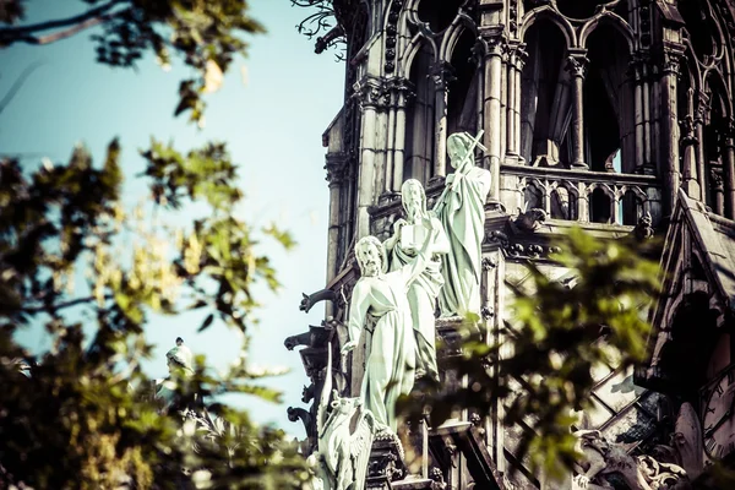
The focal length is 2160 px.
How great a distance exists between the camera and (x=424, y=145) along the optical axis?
3669 cm

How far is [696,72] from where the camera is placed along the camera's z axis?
37.3m

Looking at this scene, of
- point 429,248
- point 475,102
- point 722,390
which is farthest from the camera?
point 475,102

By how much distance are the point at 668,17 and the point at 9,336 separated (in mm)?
25509

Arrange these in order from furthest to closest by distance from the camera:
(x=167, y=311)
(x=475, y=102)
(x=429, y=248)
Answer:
(x=475, y=102)
(x=429, y=248)
(x=167, y=311)

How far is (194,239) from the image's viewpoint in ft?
43.0

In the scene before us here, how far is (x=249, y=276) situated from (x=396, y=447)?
14.9m

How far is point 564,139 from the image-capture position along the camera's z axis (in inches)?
1522

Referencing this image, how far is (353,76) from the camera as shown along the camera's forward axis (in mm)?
39000

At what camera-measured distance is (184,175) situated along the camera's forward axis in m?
13.2

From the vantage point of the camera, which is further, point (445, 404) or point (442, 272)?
point (442, 272)

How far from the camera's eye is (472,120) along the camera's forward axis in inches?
1470

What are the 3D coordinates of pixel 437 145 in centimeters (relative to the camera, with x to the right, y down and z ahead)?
(118, -167, 3612)

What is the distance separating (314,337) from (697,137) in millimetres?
7241

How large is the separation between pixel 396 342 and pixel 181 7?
17084 millimetres

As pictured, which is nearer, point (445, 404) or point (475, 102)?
point (445, 404)

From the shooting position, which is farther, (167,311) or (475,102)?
(475,102)

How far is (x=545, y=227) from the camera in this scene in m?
33.4

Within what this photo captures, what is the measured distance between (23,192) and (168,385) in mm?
1943

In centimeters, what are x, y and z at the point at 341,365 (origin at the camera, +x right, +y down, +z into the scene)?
(-42, 191, 3416)

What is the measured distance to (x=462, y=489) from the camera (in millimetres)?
28062

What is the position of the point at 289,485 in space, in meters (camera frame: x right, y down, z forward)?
(-0.51, 1.57, 14.09)

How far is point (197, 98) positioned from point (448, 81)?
23550mm
